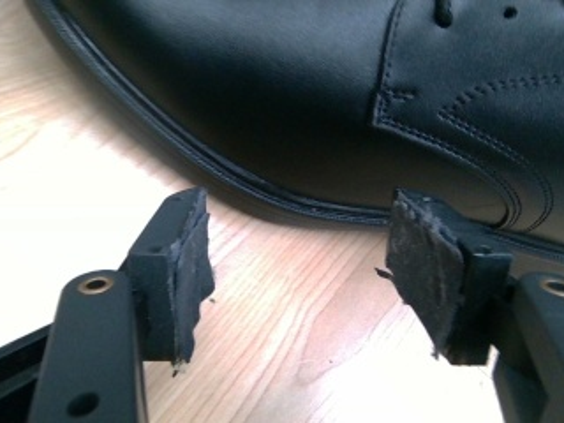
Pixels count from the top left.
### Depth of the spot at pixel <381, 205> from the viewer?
5.6 in from the camera.

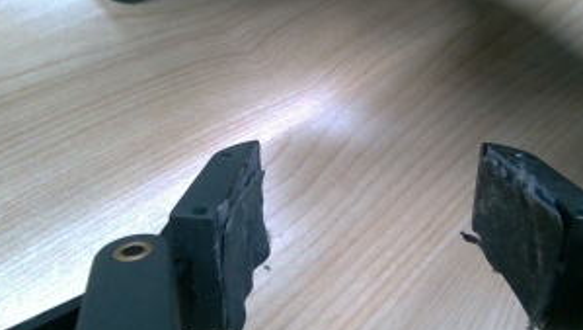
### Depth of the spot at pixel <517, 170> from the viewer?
3.3 in from the camera.

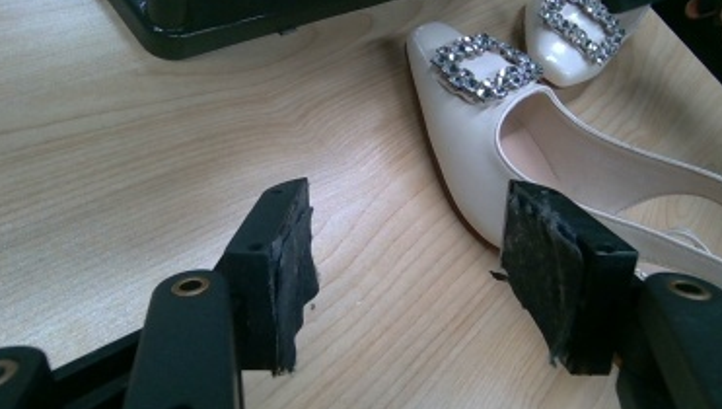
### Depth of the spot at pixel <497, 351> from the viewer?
7.3 in from the camera.

